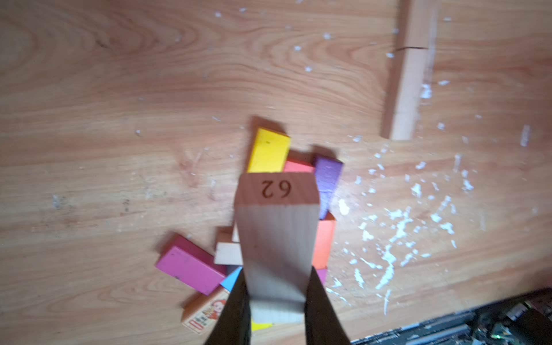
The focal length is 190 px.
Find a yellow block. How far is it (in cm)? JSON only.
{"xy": [271, 146], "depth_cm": 16.6}
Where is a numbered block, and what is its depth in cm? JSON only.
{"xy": [277, 201], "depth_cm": 5.7}
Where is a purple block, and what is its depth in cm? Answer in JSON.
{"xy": [187, 262], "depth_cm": 18.4}
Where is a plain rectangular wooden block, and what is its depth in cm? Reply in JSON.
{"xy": [399, 120], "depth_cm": 18.6}
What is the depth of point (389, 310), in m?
0.299
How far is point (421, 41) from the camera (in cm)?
16.8
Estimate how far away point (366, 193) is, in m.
0.221
